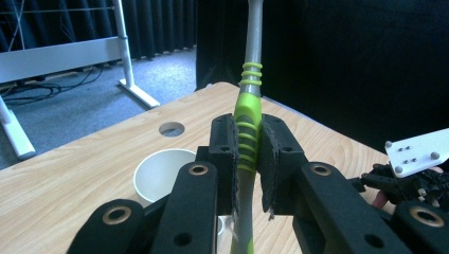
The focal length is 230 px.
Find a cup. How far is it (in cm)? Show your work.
Position in the image: (159, 171)
Opposite edges: (141, 197), (176, 148)
Size in pixels = sqrt((176 - 141)^2 + (197 - 148)^2) = 60 px
Physical size ≈ 6.3 cm
Depth = focal length * physical size / size in pixels = 230 * 6.3 / 60 = 24.1 cm
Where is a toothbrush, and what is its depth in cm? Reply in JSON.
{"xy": [247, 113], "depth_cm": 10.2}
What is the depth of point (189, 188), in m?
0.066
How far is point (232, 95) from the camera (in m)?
0.585
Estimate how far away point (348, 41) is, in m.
1.074
